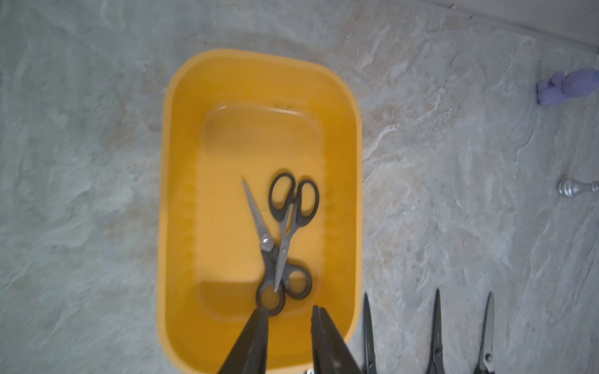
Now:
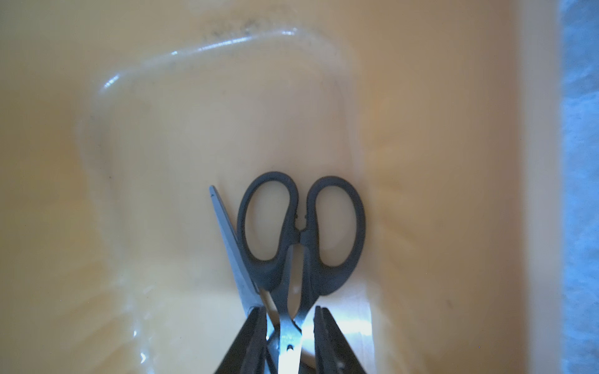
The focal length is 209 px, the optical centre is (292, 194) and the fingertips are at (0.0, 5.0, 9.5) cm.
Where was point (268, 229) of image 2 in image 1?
[281, 196]
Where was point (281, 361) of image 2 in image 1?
[279, 257]
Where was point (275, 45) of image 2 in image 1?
[296, 116]
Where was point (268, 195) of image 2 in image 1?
[283, 181]
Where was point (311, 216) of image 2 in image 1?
[299, 193]
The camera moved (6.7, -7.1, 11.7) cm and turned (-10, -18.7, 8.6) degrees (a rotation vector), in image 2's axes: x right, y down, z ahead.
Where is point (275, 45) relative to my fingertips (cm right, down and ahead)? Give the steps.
Match in image 1: (296, 116)
Lens distortion: small
With the camera's turn undone = (296, 116) rotated by (10, 18.7, -8.6) degrees = (354, 60)
Disparity in x = 354 − 275 = 79 px
Pixels from centre = 354 − 292 = 62 px
Depth = (focal length × move right − pixels from centre × move ahead) ÷ disparity = (209 × 6.7 − 62 × 11.7) ÷ 79 = (1400.3 − 725.4) ÷ 79 = 674.9 ÷ 79 = 8.5 cm
Right of the camera ≈ -0.7 cm
Down from the camera ≈ -5.7 cm
From the fingertips = (right, down, depth) − fingertips = (-0.7, -5.7, 8.5) − (0.0, 5.0, 9.5) = (-0.7, -10.7, -1.0) cm
Between the fingers? no
